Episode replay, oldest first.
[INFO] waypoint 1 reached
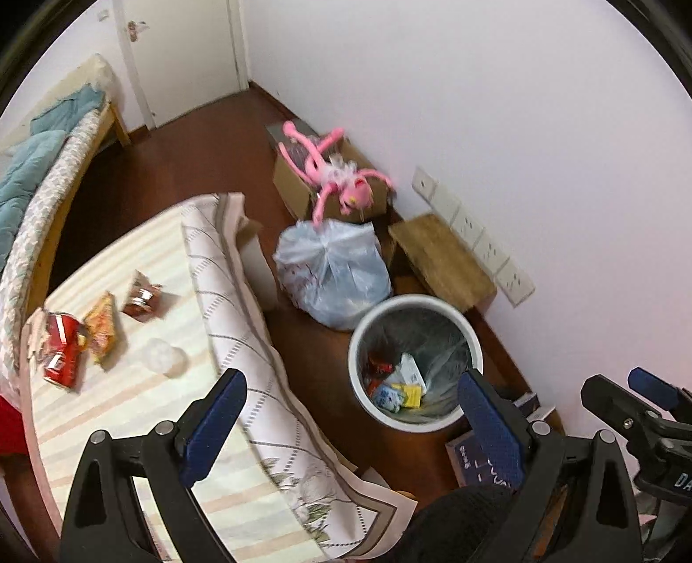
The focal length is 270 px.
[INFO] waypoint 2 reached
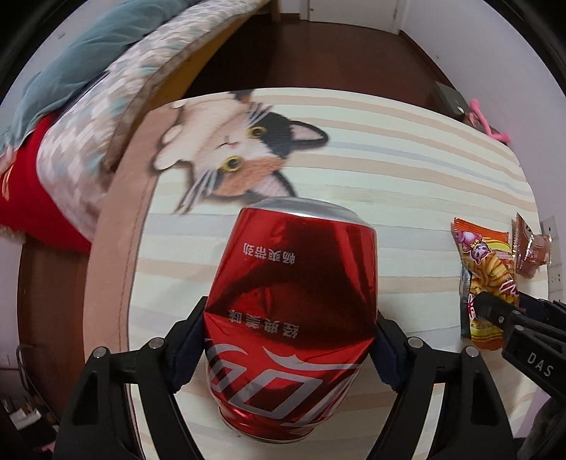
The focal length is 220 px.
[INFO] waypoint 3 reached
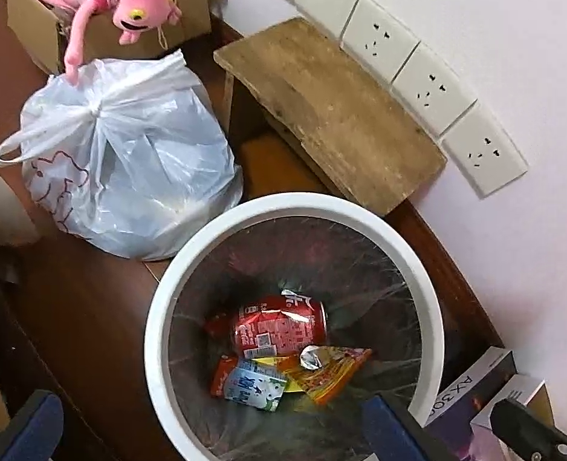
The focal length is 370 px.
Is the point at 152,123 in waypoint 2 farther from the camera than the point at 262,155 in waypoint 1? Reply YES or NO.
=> NO
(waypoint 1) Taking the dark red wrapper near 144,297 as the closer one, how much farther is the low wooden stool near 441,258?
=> ~35.2cm
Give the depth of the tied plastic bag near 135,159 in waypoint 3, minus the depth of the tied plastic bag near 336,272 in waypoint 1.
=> -25.9cm
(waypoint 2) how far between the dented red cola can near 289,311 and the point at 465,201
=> ~20.0cm
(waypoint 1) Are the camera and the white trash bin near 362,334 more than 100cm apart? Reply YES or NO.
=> NO
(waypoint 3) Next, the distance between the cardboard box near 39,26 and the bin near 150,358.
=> ~57.4cm
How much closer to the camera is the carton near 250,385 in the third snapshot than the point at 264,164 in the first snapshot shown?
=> 74.8cm
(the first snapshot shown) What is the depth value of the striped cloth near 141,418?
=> ~22.6cm
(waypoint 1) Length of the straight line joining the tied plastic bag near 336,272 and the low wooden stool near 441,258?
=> ~28.3cm
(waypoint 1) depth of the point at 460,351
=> ~49.7cm
